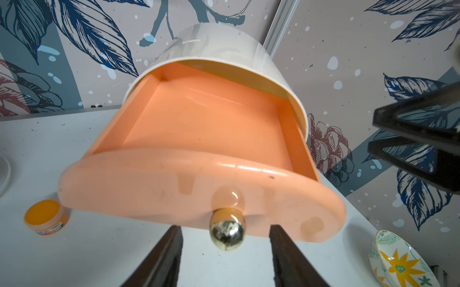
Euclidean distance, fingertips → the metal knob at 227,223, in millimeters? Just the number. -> 5
